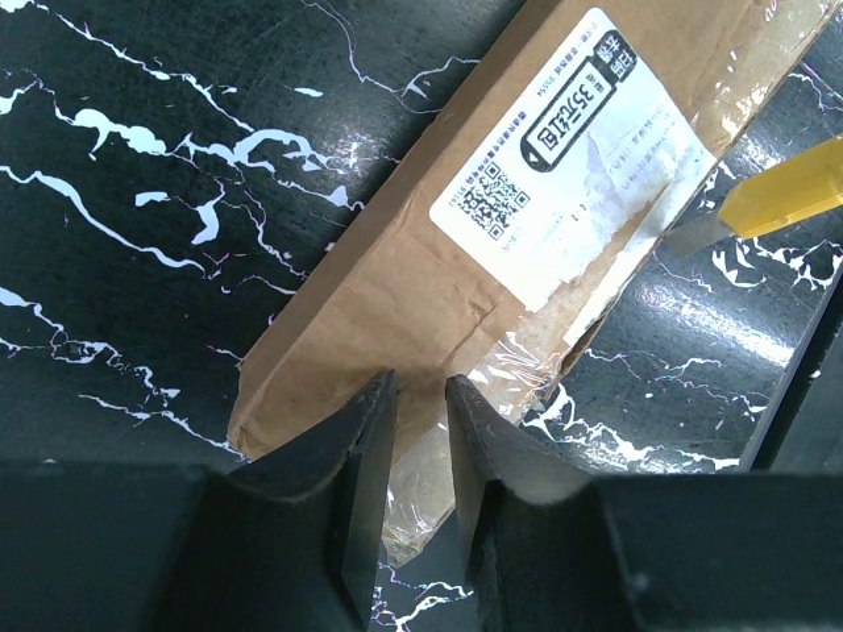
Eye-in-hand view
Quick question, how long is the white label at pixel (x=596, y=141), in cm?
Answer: 7.5
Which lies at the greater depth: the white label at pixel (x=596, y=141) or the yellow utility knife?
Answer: white label
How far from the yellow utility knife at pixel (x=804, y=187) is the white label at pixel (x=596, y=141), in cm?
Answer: 5.3
